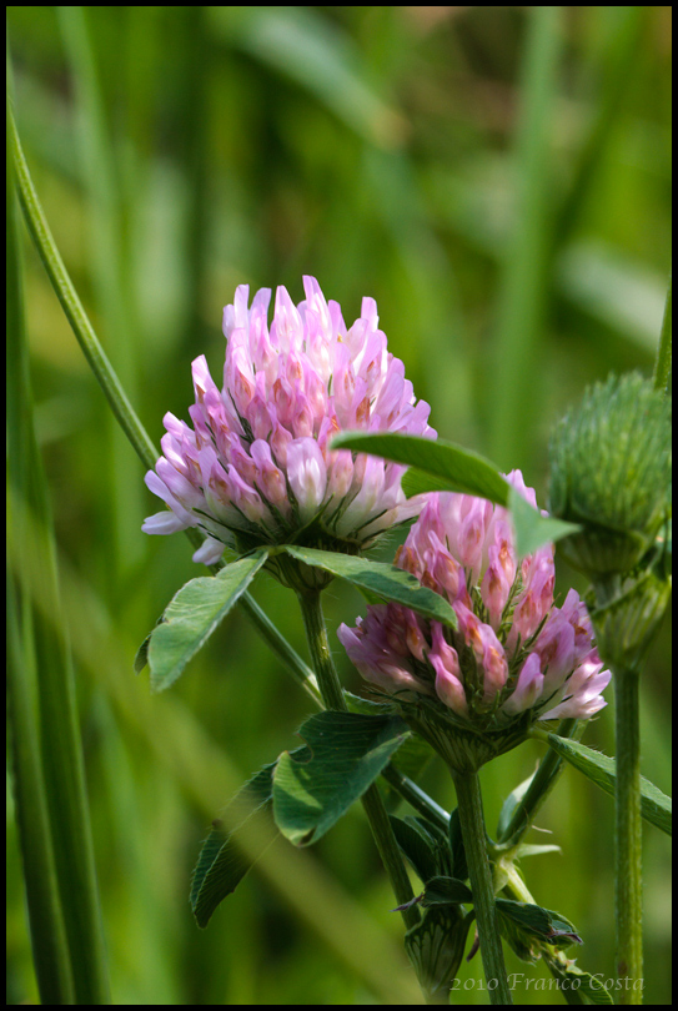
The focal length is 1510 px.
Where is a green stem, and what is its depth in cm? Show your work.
Position in the image: (132, 418)
Opposite edges: (8, 114), (427, 813)
Size in the image = √((427 − 8)² + (813 − 114)²) = 815 px
Real size ≈ 7.8 cm
Distance from the camera = focal length × real size / size in the image = 1510 × 7.8 / 815 = 14.5 cm
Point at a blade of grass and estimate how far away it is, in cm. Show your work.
Position in the image: (25, 677)
Opposite edges: (6, 177), (44, 1001)
Size in the image = √((44 − 6)² + (1001 − 177)²) = 825 px
Real size ≈ 8.5 cm
Distance from the camera = focal length × real size / size in the image = 1510 × 8.5 / 825 = 15.6 cm
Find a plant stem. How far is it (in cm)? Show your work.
Position in the image: (371, 794)
Opposite edges: (304, 594), (413, 924)
Size in the image = √((413 − 304)² + (924 − 594)²) = 348 px
Real size ≈ 3.1 cm
Distance from the camera = focal length × real size / size in the image = 1510 × 3.1 / 348 = 13.5 cm
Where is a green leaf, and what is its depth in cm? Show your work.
Position in the image: (460, 477)
Opposite edges: (345, 432), (567, 534)
Size in the image = √((567 − 345)² + (534 − 432)²) = 244 px
Real size ≈ 2.0 cm
Distance from the camera = focal length × real size / size in the image = 1510 × 2.0 / 244 = 12.4 cm
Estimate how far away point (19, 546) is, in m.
0.162
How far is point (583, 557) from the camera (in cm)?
11.6
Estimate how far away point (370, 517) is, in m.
0.141
